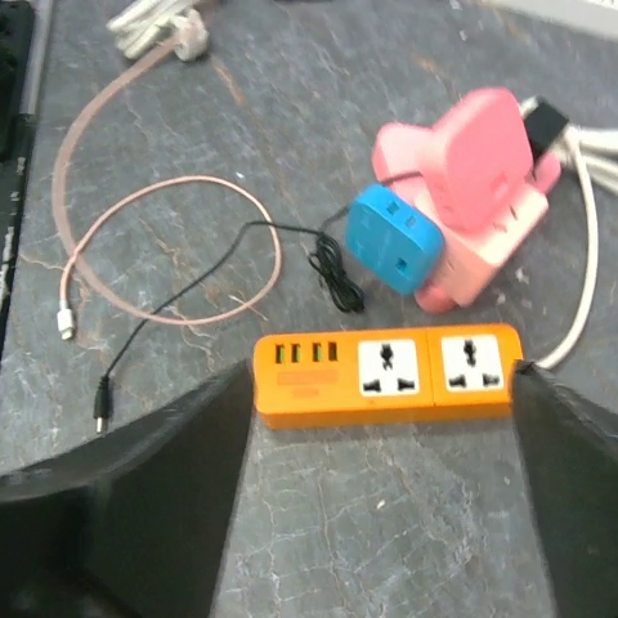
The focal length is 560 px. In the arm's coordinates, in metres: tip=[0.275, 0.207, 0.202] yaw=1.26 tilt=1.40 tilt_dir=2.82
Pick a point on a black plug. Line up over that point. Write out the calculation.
Black plug: pixel (103, 395)
Where the gripper would land: (363, 505)
Error right in the picture ≈ -0.161 m
Error up in the picture ≈ 0.062 m
Picture right, in the arm's axes = (cos(yaw), sin(yaw)) = (cos(1.26), sin(1.26)) = (0.306, 0.952)
Picture up, in the arm's axes = (-sin(yaw), cos(yaw)) = (-0.952, 0.306)
Move = error right · picture right + error up · picture up = -0.161 · (0.306, 0.952) + 0.062 · (-0.952, 0.306) = (-0.108, -0.134) m
Target = tip + move = (0.275, 0.207) + (-0.108, -0.134) = (0.167, 0.073) m
Distance to move = √((-0.108)² + (-0.134)²) = 0.172 m
Lined up to begin with (within 0.02 m)? 0.172 ≥ 0.02, so no
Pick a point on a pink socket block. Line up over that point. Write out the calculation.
Pink socket block: pixel (475, 161)
Where the gripper would land: (363, 505)
Error right in the picture ≈ 0.049 m
Error up in the picture ≈ 0.139 m
Picture right, in the arm's axes = (cos(yaw), sin(yaw)) = (cos(1.26), sin(1.26)) = (0.306, 0.952)
Picture up, in the arm's axes = (-sin(yaw), cos(yaw)) = (-0.952, 0.306)
Move = error right · picture right + error up · picture up = 0.049 · (0.306, 0.952) + 0.139 · (-0.952, 0.306) = (-0.117, 0.089) m
Target = tip + move = (0.275, 0.207) + (-0.117, 0.089) = (0.158, 0.296) m
Distance to move = √((-0.117)² + 0.089²) = 0.147 m
Lined up to begin with (within 0.02 m)? 0.147 ≥ 0.02, so no
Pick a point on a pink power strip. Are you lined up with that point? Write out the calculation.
Pink power strip: pixel (479, 250)
Where the gripper would land: (363, 505)
Error right in the picture ≈ 0.057 m
Error up in the picture ≈ 0.114 m
Picture right, in the arm's axes = (cos(yaw), sin(yaw)) = (cos(1.26), sin(1.26)) = (0.306, 0.952)
Picture up, in the arm's axes = (-sin(yaw), cos(yaw)) = (-0.952, 0.306)
Move = error right · picture right + error up · picture up = 0.057 · (0.306, 0.952) + 0.114 · (-0.952, 0.306) = (-0.091, 0.089) m
Target = tip + move = (0.275, 0.207) + (-0.091, 0.089) = (0.184, 0.296) m
Distance to move = √((-0.091)² + 0.089²) = 0.127 m
Lined up (within 0.02 m)? 0.127 ≥ 0.02, so no
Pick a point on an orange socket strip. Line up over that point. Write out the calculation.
Orange socket strip: pixel (339, 379)
Where the gripper would land: (363, 505)
Error right in the picture ≈ -0.016 m
Error up in the picture ≈ 0.064 m
Picture right, in the arm's axes = (cos(yaw), sin(yaw)) = (cos(1.26), sin(1.26)) = (0.306, 0.952)
Picture up, in the arm's axes = (-sin(yaw), cos(yaw)) = (-0.952, 0.306)
Move = error right · picture right + error up · picture up = -0.016 · (0.306, 0.952) + 0.064 · (-0.952, 0.306) = (-0.066, 0.004) m
Target = tip + move = (0.275, 0.207) + (-0.066, 0.004) = (0.209, 0.211) m
Distance to move = √((-0.066)² + 0.004²) = 0.066 m
Lined up to begin with (within 0.02 m)? 0.066 ≥ 0.02, so no
